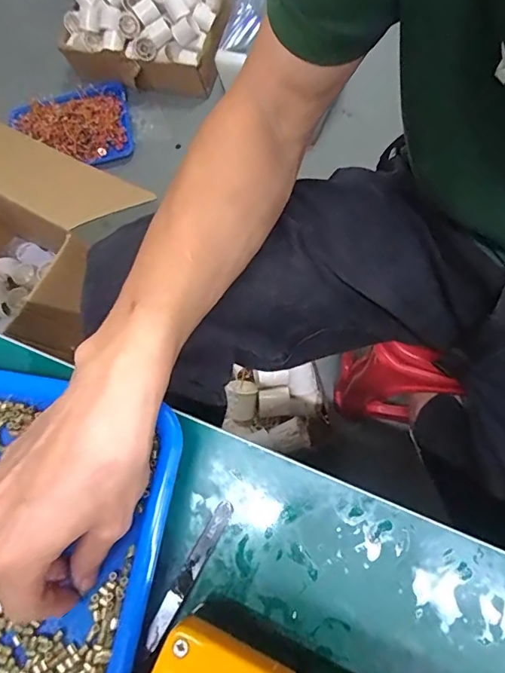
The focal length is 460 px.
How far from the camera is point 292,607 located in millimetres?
270

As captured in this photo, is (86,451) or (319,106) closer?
(86,451)

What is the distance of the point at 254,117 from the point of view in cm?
29.4

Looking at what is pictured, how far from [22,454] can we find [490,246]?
38.8 centimetres

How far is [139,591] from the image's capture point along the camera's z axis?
26.3 centimetres

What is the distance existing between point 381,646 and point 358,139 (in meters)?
0.62

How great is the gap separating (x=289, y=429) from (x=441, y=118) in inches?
21.80

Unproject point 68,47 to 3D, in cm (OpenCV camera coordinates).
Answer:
(-47.0, -74.6, 117.8)

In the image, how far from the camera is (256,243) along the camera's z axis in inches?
12.14

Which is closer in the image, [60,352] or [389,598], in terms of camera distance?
[389,598]

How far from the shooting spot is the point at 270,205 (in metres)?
0.31

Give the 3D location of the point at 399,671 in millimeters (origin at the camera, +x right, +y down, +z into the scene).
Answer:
(81, 182, 254)

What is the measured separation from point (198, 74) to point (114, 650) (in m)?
1.21

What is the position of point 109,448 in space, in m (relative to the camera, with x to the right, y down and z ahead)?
(-0.070, 0.055, 0.235)

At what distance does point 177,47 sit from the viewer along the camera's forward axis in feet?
3.65

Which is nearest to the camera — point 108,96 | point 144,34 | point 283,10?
point 283,10

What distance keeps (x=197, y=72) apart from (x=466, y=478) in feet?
3.57

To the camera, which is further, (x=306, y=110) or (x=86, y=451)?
(x=306, y=110)

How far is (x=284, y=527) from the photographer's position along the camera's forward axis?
0.28m

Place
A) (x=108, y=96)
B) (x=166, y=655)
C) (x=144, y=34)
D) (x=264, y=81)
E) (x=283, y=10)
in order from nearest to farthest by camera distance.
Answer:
(x=166, y=655)
(x=283, y=10)
(x=264, y=81)
(x=144, y=34)
(x=108, y=96)

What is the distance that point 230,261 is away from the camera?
0.937ft

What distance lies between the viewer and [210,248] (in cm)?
27.0

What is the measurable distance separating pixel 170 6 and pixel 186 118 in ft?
0.83
